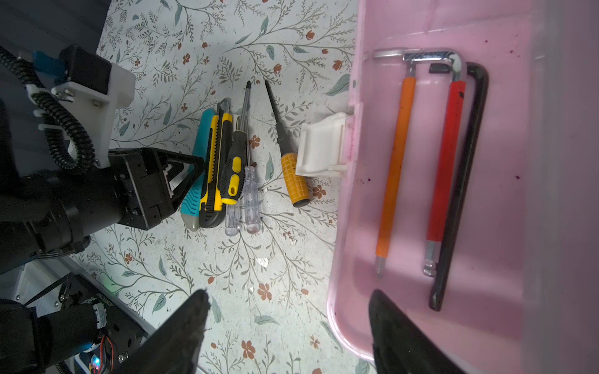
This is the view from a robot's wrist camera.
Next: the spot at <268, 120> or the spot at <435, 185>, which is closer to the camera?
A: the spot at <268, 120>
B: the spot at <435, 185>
B

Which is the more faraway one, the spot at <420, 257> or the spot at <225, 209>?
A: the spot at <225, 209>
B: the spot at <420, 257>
A

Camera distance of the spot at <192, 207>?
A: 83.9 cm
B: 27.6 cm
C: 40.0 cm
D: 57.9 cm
B

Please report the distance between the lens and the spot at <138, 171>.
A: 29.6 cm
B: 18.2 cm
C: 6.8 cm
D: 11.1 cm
B

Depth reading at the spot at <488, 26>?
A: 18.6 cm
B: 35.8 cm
A

